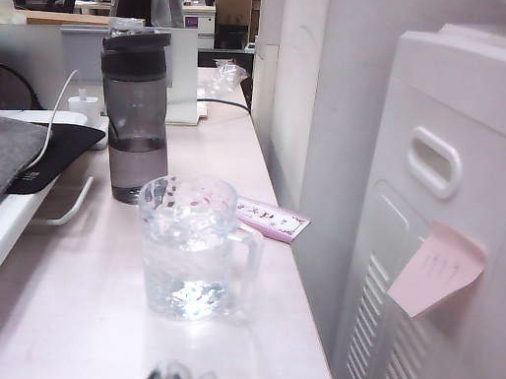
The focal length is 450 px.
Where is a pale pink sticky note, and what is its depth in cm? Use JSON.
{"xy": [435, 271], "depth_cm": 34.9}
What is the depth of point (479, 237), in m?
0.314
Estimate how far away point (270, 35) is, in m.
0.816
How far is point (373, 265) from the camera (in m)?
0.498
